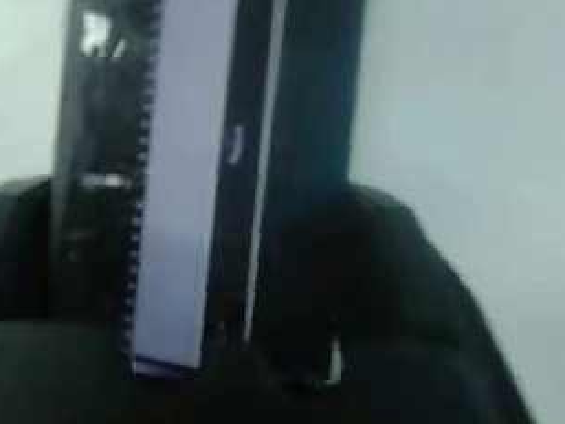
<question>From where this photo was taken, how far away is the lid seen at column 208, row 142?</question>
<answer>9.3 cm.</answer>
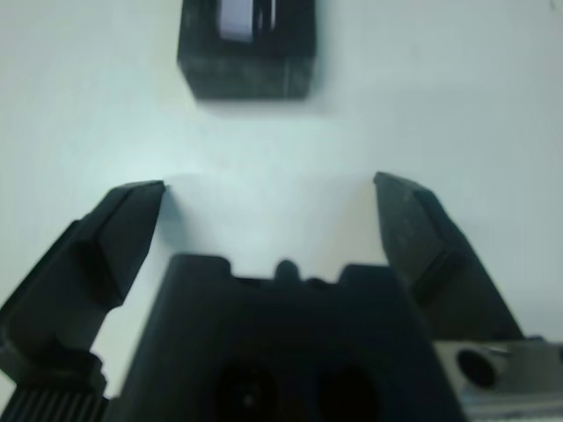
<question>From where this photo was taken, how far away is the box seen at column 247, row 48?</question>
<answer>11.0 cm.</answer>
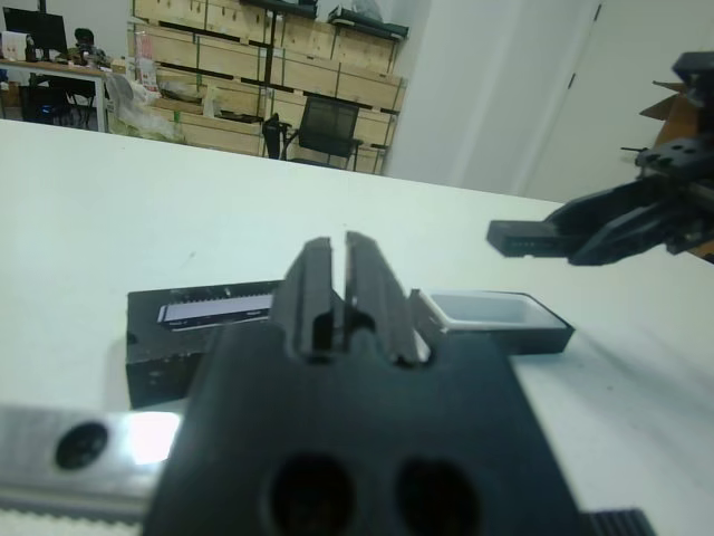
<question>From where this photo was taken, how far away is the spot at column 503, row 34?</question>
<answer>189.3 cm.</answer>
